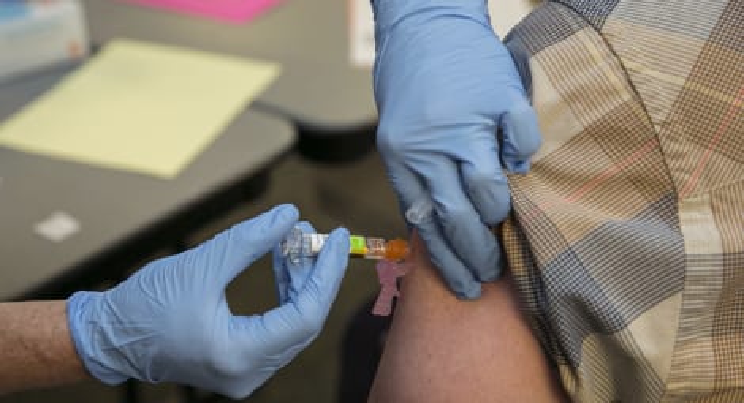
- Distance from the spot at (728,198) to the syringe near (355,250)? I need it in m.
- Approx. 0.22 m
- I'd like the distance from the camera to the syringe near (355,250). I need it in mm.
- Approx. 717 mm
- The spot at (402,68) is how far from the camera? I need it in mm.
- Approx. 710 mm
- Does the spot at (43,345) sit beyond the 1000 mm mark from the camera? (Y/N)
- N
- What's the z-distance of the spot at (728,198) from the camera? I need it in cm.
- Approx. 61 cm
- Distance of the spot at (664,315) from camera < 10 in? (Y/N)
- N
